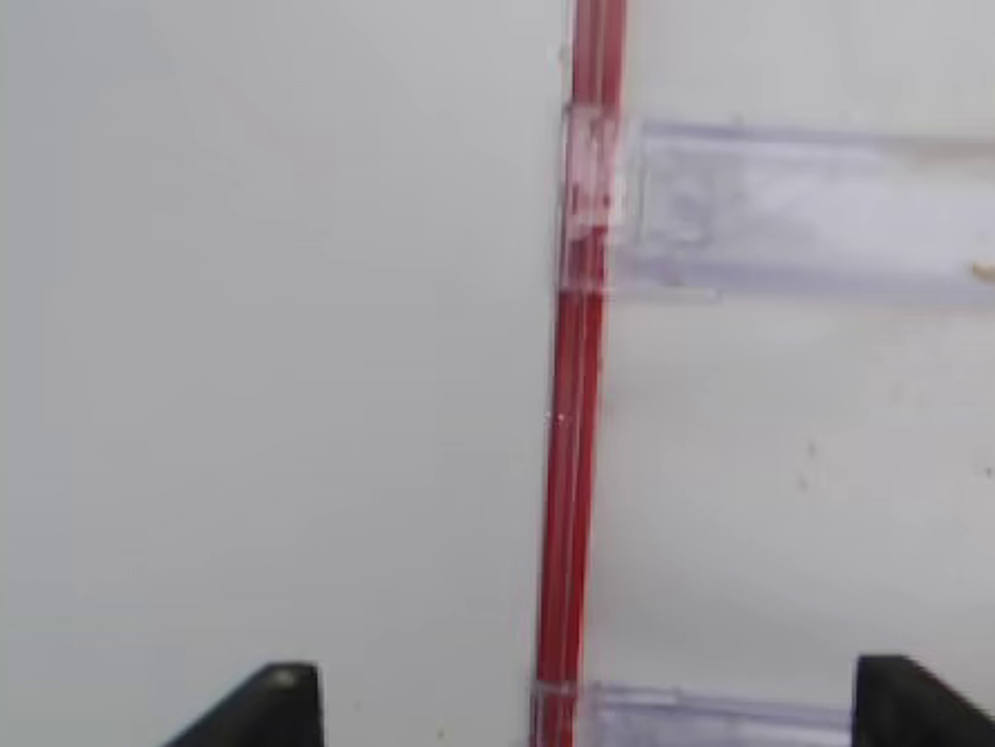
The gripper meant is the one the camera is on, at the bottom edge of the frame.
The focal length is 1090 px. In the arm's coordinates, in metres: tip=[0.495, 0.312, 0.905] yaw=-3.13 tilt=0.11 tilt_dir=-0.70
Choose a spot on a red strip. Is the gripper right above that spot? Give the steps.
Red strip: pixel (602, 83)
Going straight down, the gripper lands at: (627, 428)
Offset right in the image ≈ -0.006 m
Offset up in the image ≈ 0.074 m
Image right, in the arm's axes = (cos(yaw), sin(yaw)) = (cos(-3.13), sin(-3.13)) = (-1.000, -0.012)
Image up, in the arm's axes = (-sin(yaw), cos(yaw)) = (0.012, -1.000)
Move = offset right * image right + offset up * image up = -0.006 * (-1.000, -0.012) + 0.074 * (0.012, -1.000) = (0.007, -0.074) m
Target = tip + move = (0.495, 0.312) + (0.007, -0.074) = (0.502, 0.238) m
Distance to move = sqrt(0.007^2 + (-0.074)^2) = 0.074 m
Lined up (within 0.02 m)? 0.074 >= 0.02, so no
